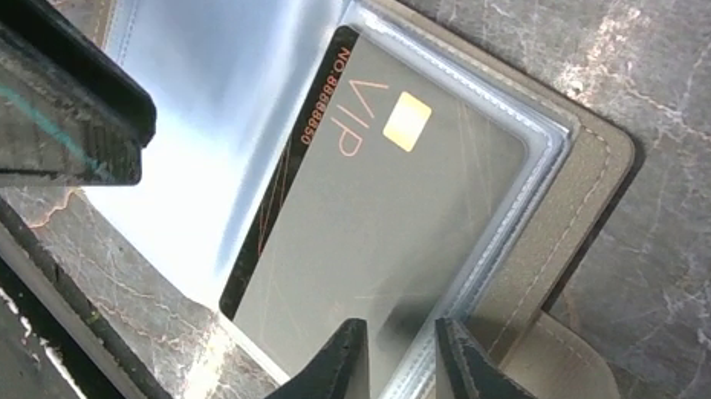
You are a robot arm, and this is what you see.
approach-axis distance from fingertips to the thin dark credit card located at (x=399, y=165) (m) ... 0.028
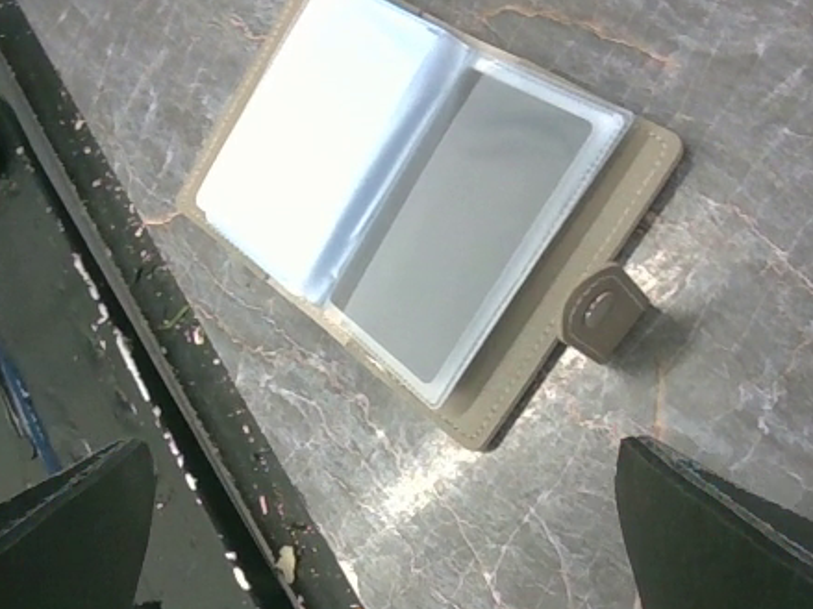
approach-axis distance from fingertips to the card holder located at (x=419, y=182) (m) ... 0.117
